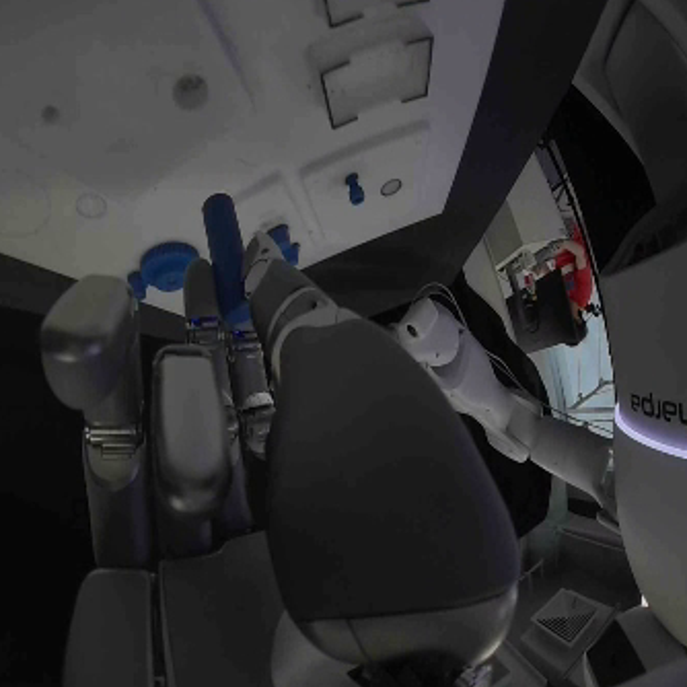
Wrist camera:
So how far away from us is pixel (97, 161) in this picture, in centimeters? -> Pixel (97, 161) sits about 10.5 centimeters away.
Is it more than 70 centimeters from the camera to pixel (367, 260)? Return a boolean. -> false
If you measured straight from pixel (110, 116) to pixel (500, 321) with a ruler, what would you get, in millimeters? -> Somewhere around 1727 millimeters.
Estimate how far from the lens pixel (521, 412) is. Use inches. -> I'd estimate 20.8 inches.
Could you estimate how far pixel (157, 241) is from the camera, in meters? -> The camera is 0.201 meters from pixel (157, 241).
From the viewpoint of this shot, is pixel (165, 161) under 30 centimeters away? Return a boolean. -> true
